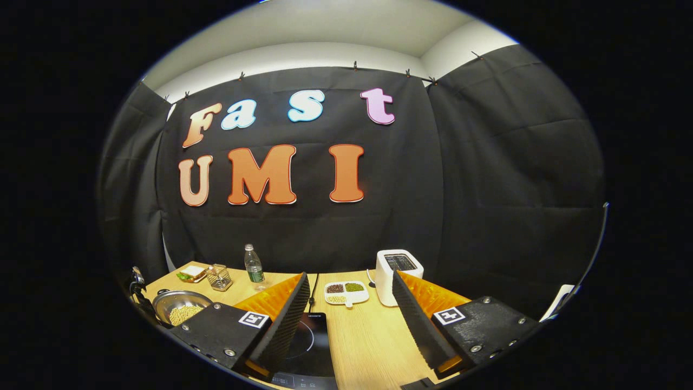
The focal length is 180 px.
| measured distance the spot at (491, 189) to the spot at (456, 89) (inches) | 26.6 |
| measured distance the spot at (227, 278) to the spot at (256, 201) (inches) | 16.6 |
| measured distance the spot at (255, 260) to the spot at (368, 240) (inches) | 20.1 |
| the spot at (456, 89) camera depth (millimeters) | 646 |
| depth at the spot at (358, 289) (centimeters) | 55.0 |
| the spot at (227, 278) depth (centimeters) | 52.1 |
